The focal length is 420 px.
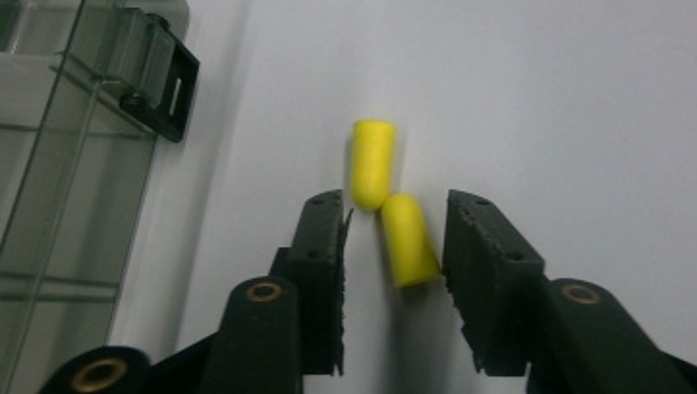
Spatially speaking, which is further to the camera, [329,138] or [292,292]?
[329,138]

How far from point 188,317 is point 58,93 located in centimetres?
6.4

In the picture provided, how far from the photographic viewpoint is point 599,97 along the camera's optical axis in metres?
0.121

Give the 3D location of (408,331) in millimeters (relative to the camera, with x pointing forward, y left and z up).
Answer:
(109, -16, -35)

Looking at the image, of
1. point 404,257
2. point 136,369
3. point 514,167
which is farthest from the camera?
point 514,167

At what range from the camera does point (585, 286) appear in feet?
0.216

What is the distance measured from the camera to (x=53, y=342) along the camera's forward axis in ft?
0.307

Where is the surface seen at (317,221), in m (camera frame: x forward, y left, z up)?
(0.085, 0.006, -0.005)

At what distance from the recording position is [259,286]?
0.070 meters

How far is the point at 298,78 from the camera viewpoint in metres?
0.132

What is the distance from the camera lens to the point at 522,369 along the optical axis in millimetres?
72

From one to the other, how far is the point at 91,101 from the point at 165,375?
0.068 metres

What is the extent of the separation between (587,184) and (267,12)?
4.47 inches

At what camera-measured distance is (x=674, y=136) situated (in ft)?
0.380

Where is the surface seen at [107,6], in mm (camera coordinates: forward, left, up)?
(99, 57, 45)

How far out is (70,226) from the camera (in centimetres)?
9.4

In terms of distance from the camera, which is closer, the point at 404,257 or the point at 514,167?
the point at 404,257

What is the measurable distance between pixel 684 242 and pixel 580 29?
69 mm

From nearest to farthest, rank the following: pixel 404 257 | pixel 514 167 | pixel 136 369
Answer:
1. pixel 136 369
2. pixel 404 257
3. pixel 514 167

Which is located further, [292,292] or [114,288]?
[114,288]

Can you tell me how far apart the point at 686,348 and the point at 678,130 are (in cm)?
6.0

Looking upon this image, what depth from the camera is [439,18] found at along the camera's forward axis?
13.3 cm

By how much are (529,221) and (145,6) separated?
119 millimetres
